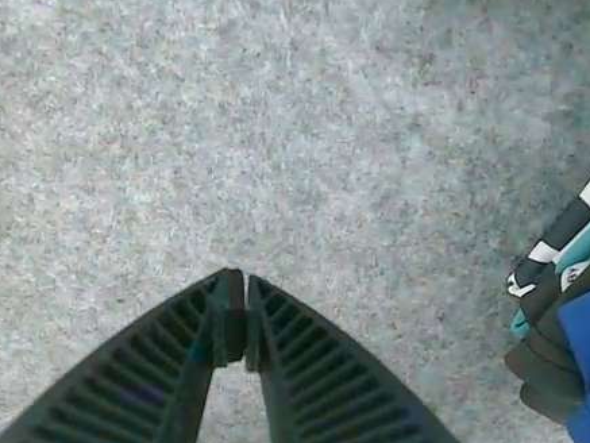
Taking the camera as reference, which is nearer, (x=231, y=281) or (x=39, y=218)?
(x=231, y=281)

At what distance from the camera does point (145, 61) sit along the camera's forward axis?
213mm

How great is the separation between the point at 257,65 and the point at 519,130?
0.10 meters

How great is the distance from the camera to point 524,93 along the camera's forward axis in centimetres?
21.9

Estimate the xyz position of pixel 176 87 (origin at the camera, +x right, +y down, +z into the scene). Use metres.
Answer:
(-0.043, -0.048, 0.217)

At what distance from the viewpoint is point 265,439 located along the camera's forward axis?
277mm

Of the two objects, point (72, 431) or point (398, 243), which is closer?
point (72, 431)

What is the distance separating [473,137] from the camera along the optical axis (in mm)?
225

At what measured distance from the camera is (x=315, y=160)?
22.8 cm

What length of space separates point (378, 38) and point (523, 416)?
0.18 meters

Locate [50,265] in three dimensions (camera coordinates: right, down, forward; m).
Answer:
(-0.097, 0.017, 0.243)

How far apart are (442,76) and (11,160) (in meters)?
0.16

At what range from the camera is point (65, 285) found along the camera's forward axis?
0.809ft

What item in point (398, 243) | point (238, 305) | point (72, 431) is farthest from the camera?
point (398, 243)

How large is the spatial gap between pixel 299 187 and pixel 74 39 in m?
0.10

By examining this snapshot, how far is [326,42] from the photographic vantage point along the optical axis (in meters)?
0.21

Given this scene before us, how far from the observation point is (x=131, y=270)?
24.4cm

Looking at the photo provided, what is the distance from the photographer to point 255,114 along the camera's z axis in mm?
221

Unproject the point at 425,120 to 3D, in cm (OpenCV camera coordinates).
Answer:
(4.8, -3.7, 22.3)

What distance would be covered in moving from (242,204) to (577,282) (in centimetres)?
12.0

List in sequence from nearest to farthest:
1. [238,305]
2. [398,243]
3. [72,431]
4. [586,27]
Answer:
[72,431] < [238,305] < [586,27] < [398,243]

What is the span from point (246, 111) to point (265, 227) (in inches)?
1.83

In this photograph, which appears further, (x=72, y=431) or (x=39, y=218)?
(x=39, y=218)
